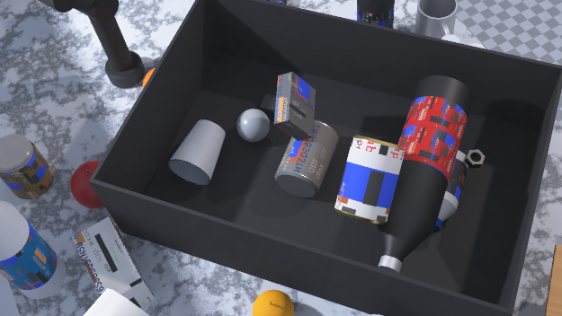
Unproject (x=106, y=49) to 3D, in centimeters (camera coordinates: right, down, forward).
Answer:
(-30.7, -19.1, 125.1)

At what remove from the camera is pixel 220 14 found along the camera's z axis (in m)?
1.244

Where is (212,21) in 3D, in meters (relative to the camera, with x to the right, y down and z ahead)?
(-0.122, -0.246, 1.267)

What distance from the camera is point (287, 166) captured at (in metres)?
1.117

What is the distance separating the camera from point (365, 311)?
105.5cm

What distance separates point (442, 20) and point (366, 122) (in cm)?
22.4

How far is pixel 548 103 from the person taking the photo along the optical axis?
1123mm

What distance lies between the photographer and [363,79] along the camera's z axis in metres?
1.248

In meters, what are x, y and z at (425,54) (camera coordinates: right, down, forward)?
(0.232, -0.166, 1.132)

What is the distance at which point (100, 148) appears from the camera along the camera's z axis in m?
1.259

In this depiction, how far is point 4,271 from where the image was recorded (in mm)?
1026

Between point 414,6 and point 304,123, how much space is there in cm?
41.1

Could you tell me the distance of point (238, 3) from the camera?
3.930ft

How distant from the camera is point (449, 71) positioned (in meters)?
1.145

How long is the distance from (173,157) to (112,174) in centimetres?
11.4
